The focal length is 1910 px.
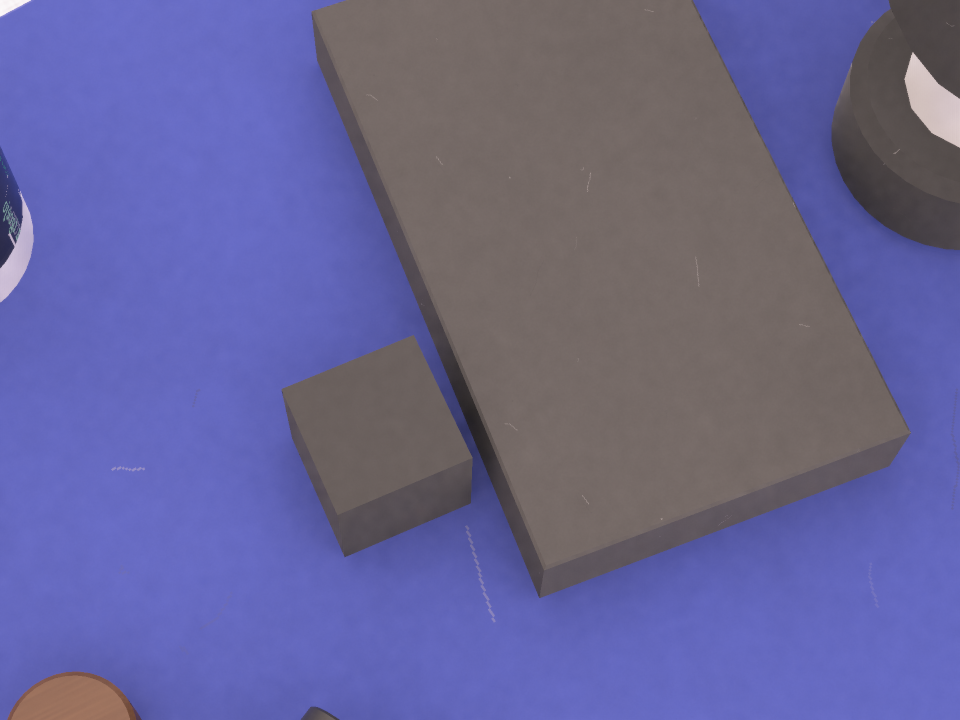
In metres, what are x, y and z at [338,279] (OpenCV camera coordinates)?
(-0.040, -0.022, 0.533)

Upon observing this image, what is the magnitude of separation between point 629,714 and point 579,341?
0.317 ft

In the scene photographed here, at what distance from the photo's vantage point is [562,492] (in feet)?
1.578

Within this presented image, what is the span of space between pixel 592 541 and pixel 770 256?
0.093 m

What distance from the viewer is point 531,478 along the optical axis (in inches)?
18.99

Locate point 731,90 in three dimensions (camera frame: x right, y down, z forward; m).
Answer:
(0.069, -0.074, 0.526)

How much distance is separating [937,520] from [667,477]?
80mm

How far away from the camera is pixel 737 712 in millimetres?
488

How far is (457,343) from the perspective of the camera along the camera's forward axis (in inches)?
19.53

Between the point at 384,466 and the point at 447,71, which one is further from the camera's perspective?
the point at 447,71

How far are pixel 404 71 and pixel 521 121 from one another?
36 millimetres

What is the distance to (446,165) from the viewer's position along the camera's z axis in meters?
0.516

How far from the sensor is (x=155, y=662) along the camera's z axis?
0.491 m

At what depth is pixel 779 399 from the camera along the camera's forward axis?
0.492 m

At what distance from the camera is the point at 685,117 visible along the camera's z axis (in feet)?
1.715

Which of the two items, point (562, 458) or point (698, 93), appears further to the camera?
point (698, 93)
